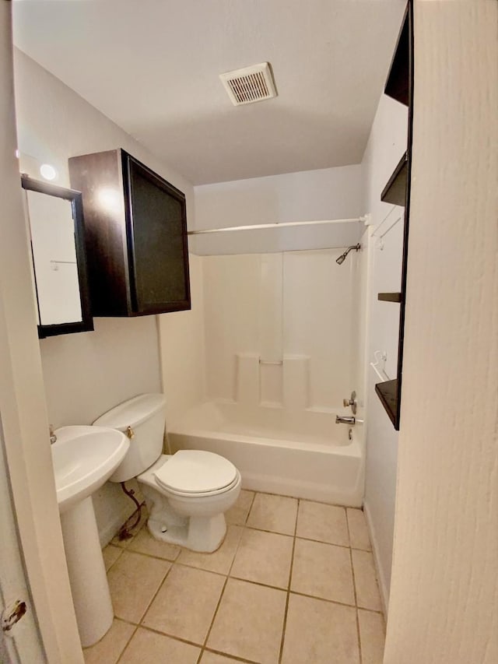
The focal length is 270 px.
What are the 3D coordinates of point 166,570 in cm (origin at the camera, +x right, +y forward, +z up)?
(-42, 139, -122)

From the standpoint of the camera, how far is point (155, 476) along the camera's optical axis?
4.92ft

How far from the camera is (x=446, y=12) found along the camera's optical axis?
12.8 inches

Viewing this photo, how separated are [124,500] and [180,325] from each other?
49.1 inches

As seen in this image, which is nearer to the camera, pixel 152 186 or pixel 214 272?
pixel 152 186

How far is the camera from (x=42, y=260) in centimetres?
110

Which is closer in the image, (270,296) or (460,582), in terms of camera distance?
(460,582)

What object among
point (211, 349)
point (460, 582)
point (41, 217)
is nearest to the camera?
point (460, 582)

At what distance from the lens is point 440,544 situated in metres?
0.34

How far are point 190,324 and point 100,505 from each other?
139 centimetres

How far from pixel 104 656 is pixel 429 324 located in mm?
1665

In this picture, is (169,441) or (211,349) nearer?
(169,441)

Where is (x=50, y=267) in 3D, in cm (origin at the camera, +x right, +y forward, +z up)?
(-83, 113, 27)

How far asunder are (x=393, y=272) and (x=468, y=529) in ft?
3.52

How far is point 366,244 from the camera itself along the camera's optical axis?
5.49 feet

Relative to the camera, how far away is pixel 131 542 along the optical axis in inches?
61.1

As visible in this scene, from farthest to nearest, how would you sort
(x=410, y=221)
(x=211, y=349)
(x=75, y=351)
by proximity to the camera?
(x=211, y=349)
(x=75, y=351)
(x=410, y=221)

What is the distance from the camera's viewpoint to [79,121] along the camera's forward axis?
1.35m

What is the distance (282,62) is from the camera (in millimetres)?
1168

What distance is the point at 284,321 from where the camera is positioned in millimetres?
2449

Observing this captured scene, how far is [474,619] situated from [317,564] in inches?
57.2

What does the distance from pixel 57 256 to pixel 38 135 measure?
1.74 ft

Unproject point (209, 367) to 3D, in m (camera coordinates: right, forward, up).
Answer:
(-0.39, 2.67, -0.35)
